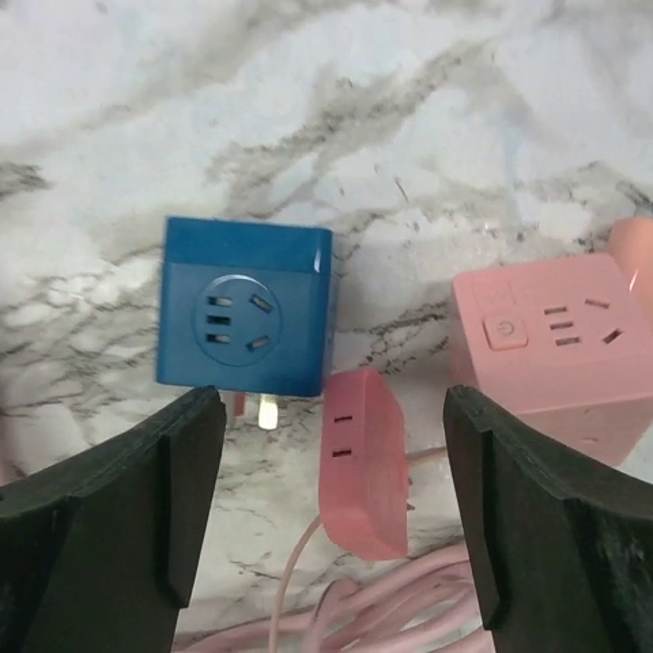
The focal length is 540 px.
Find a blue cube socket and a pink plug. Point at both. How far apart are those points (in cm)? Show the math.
Blue cube socket: at (248, 309), depth: about 18.2 cm
Pink plug: at (362, 461), depth: about 16.2 cm
Difference in the image plane: about 6.1 cm
Depth difference = 18.2 - 16.2 = 2.0 cm
Distance = sqrt(difference in the image plane^2 + depth difference^2) = sqrt(6.1^2 + 2.0^2) = 6.4 cm
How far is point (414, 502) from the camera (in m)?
0.245
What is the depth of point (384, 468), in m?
0.180
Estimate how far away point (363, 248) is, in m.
0.238
